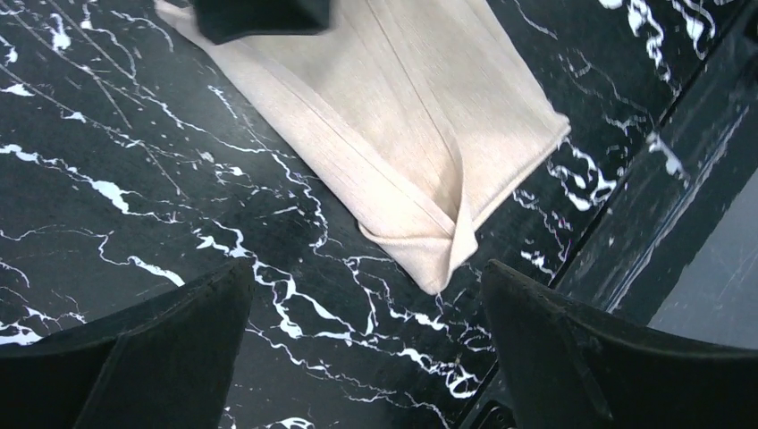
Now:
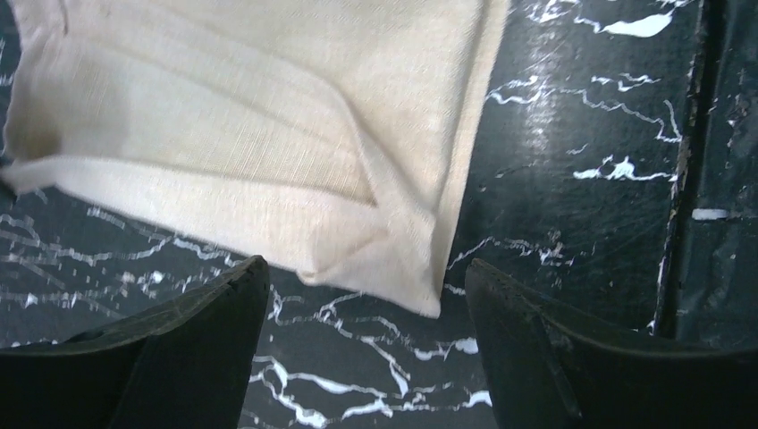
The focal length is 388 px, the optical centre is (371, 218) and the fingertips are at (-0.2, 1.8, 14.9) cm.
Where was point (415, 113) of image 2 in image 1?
[484, 179]
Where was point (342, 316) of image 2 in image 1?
[361, 268]
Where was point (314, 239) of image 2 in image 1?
[397, 215]
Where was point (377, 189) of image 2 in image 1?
[461, 213]
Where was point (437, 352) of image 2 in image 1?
[403, 315]
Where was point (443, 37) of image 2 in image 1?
[519, 154]
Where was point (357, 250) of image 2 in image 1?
[423, 238]
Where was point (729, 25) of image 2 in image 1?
[601, 222]
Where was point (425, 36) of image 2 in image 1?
[511, 147]
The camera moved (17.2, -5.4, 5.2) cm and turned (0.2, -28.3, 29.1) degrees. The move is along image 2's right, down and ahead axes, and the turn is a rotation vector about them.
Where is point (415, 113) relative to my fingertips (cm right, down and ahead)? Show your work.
Match in image 1: (484, 179)
Lens distortion: small
Corrected for the turn = (484, 179) rotated by (-0.2, 28.3, -29.1) degrees = (691, 45)
Shift in x = 691 - 415 = 276 px
Pixels from centre = 691 - 371 = 320 px
Depth = (focal length * move right - pixels from centre * move ahead) / shift = (388 * 17.2 - 320 * 5.2) / 276 = (6673.6 - 1664) / 276 = 5009.6 / 276 = 18.2 cm
Right of the camera = (x - centre x) * depth / focal length = (415 - 371) * 18.2 / 388 = 2.1 cm
Down from the camera = (y - centre y) * depth / focal length = (113 - 218) * 18.2 / 388 = -4.9 cm
Offset = (right, down, depth) - fingertips = (2.1, -4.9, 18.2) - (-0.2, 1.8, 14.9) = (2.3, -6.7, 3.3) cm
If I closed now, would that point be between the fingertips? no
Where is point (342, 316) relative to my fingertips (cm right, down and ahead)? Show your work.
Match in image 1: (361, 268)
Lens distortion: small
Corrected for the turn = (361, 268) rotated by (-0.2, 28.3, -29.1) degrees = (590, 221)
Shift in x = 590 - 342 = 248 px
Pixels from centre = 590 - 371 = 219 px
Depth = (focal length * move right - pixels from centre * move ahead) / shift = (388 * 17.2 - 219 * 5.2) / 248 = (6673.6 - 1138.8) / 248 = 5534.8 / 248 = 22.3 cm
Right of the camera = (x - centre x) * depth / focal length = (342 - 371) * 22.3 / 388 = -1.7 cm
Down from the camera = (y - centre y) * depth / focal length = (316 - 218) * 22.3 / 388 = 5.6 cm
Offset = (right, down, depth) - fingertips = (-1.7, 5.6, 22.3) - (-0.2, 1.8, 14.9) = (-1.5, 3.8, 7.4) cm
If I closed now, would that point be between the fingertips? no
